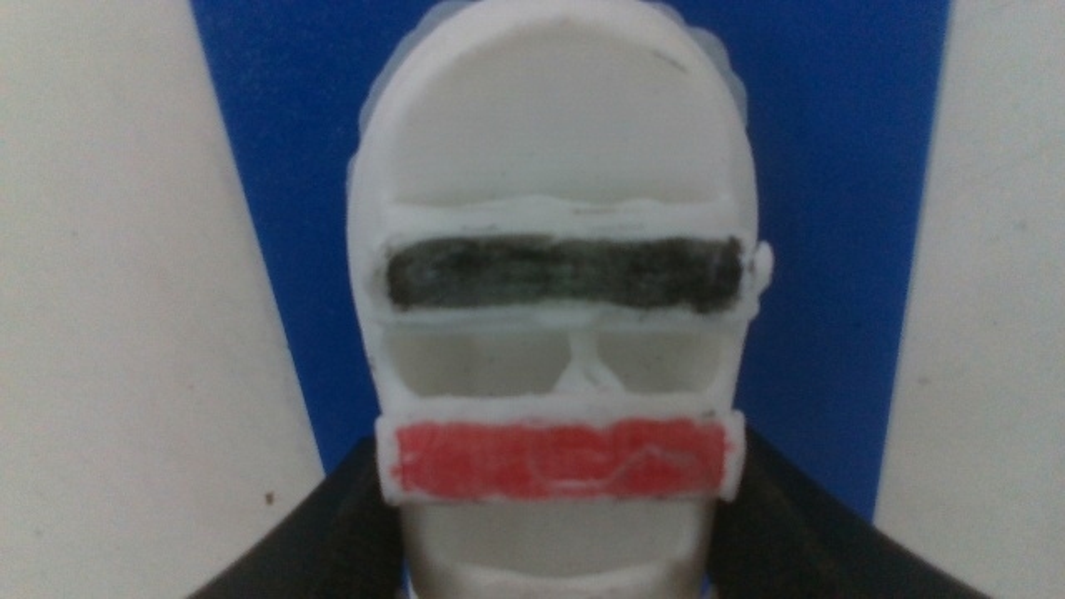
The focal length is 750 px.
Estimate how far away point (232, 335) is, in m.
0.13
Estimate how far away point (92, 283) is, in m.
0.12
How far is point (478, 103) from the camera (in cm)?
8.8
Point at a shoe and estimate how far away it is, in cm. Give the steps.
Location: (558, 250)
Opposite edges: (355, 299), (757, 299)
Apparent size = 757 - 355 = 402 px
Actual size ≈ 4.8 cm
Depth = focal length * actual size / apparent size = 750 * 4.8 / 402 = 9.0 cm
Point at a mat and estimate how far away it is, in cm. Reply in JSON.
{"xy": [300, 183], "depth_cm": 11.8}
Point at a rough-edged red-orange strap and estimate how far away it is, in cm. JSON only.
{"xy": [558, 458], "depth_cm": 8.7}
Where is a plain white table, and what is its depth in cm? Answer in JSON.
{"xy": [115, 300], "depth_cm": 12.4}
